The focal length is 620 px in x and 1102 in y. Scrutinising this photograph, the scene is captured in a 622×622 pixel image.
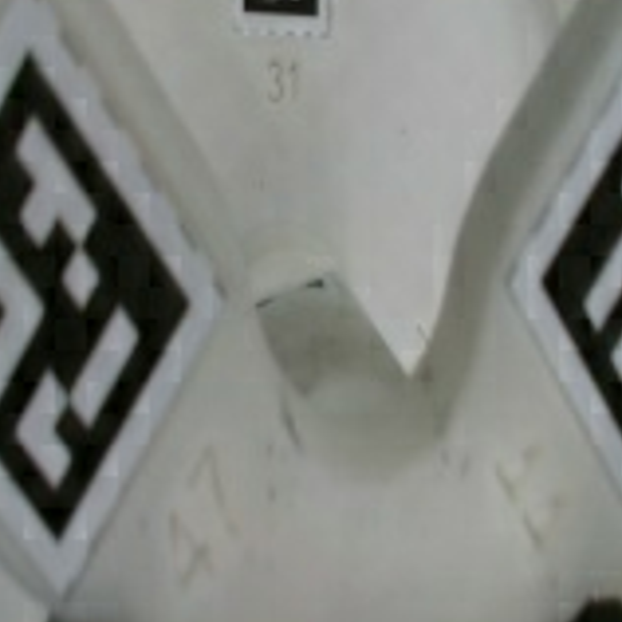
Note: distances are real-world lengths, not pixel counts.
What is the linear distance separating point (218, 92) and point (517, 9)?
0.086 meters

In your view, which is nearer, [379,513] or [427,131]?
[379,513]

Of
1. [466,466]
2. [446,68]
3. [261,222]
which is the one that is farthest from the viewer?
[446,68]

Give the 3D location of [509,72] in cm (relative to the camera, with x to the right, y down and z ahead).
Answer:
(5.7, -3.9, 18.0)

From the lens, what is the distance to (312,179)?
0.172 m

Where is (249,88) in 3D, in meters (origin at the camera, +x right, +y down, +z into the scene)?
(-0.016, -0.032, 0.161)

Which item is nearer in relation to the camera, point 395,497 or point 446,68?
point 395,497

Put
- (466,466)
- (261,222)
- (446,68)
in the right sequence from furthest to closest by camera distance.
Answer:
(446,68), (261,222), (466,466)

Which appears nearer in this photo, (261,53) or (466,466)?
(466,466)

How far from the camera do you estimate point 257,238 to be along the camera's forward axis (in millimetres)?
151

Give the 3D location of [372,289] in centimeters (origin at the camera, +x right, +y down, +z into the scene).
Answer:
(1.8, -0.4, 18.1)

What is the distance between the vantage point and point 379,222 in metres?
0.179

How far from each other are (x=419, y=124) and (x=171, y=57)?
6.9 cm

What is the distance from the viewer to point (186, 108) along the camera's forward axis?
0.153 m

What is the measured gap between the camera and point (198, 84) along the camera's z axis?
0.517ft

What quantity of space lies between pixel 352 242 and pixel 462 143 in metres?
0.036

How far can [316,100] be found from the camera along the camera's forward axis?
172 millimetres

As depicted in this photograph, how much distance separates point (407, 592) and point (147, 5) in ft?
0.419

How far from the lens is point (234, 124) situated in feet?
0.510

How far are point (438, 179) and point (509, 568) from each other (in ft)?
0.411

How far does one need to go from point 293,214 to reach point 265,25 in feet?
0.098

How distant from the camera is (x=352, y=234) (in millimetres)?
178

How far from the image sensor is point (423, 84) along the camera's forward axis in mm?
176
